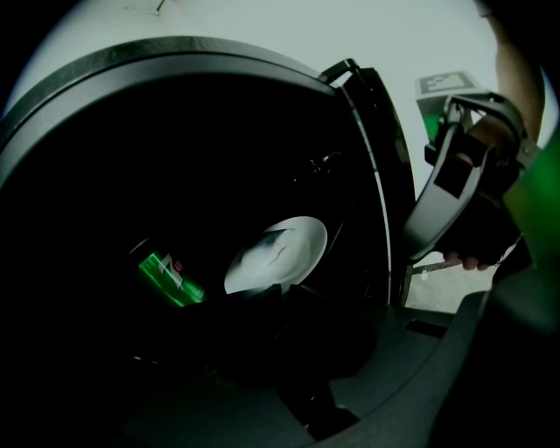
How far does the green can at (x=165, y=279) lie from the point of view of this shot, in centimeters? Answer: 10.6
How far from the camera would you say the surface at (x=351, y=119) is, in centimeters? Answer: 14.3
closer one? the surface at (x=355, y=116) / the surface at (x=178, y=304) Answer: surface at (x=178, y=304)
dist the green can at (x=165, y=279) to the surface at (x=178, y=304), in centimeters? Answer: 3.2
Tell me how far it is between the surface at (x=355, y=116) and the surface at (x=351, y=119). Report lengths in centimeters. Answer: 2.7
